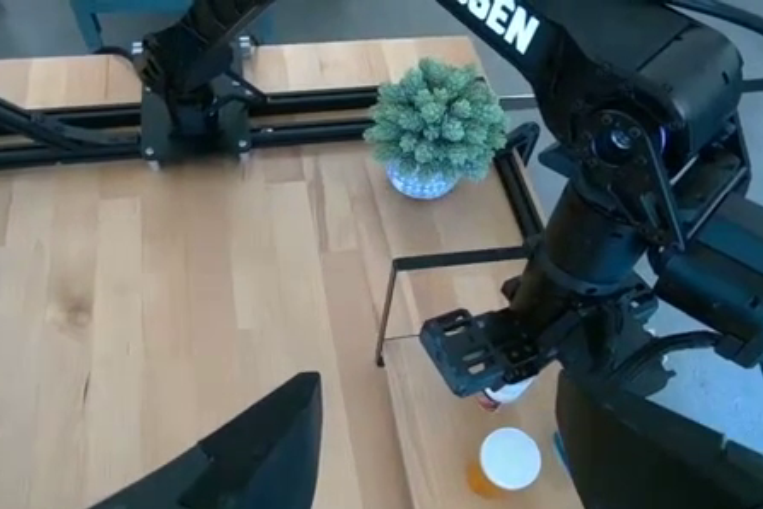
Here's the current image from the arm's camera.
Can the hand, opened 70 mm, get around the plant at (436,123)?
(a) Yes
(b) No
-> b
